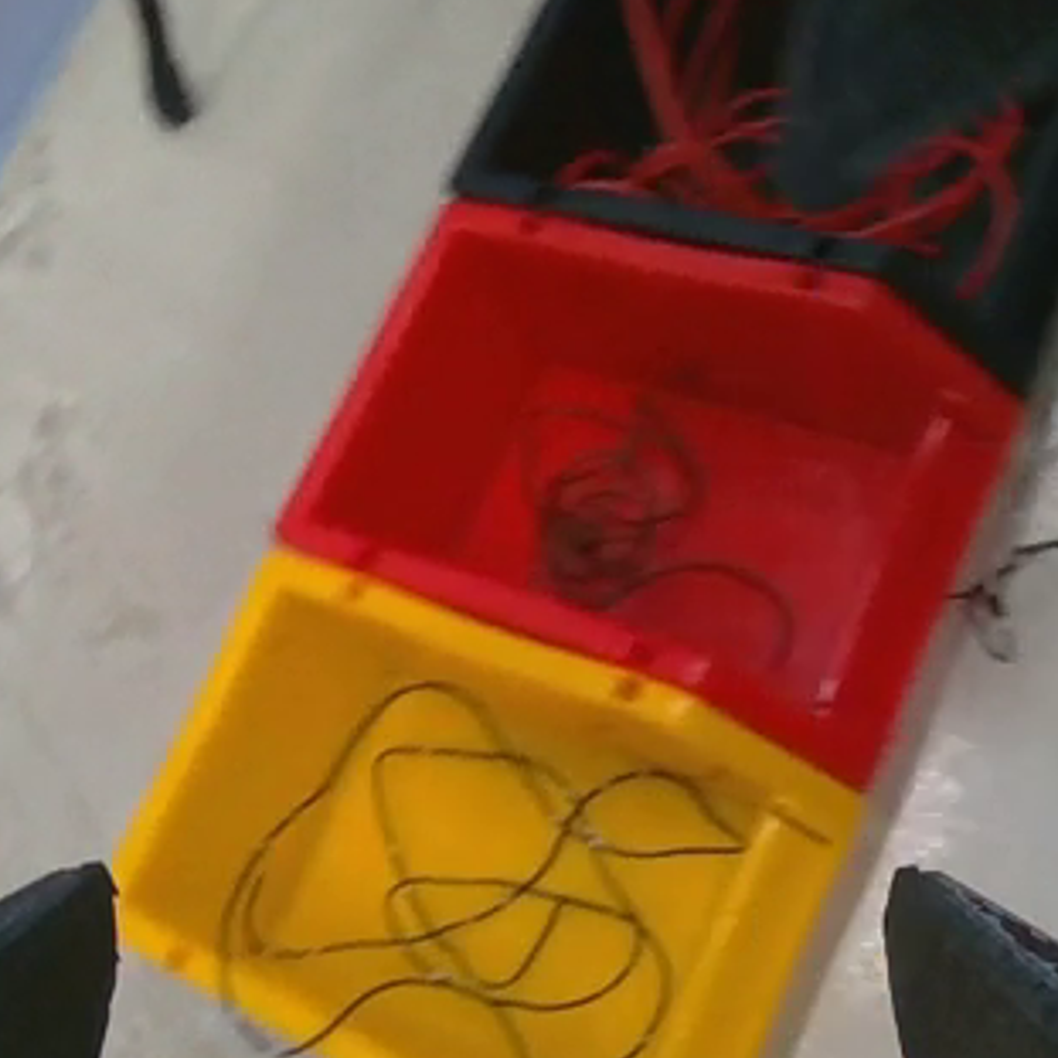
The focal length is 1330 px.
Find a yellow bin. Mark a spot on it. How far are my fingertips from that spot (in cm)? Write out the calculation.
Where the fingertips would meet: pixel (496, 910), depth ≈ 14.8 cm
Yellow bin: pixel (467, 858), depth ≈ 41.8 cm
Forward = object depth - fingertip depth = 41.8 - 14.8 = 27.0 cm
Right of the fingertips ≈ -2.4 cm
Down from the fingertips ≈ 2.8 cm
Distance = sqrt(forward^2 + right^2 + down^2) = sqrt(27.0^2 + (-2.4)^2 + 2.8^2) = 27.3 cm
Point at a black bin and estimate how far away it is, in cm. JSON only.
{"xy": [566, 103], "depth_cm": 42.2}
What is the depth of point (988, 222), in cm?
39.8
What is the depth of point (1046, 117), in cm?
39.2
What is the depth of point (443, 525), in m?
0.442
